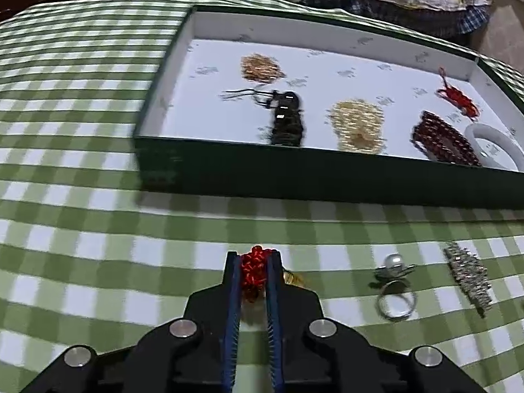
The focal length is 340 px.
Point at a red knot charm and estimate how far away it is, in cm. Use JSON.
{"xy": [252, 271], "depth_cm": 12.5}
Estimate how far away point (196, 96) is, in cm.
23.6
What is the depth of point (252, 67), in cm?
26.9
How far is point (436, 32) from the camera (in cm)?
103.3
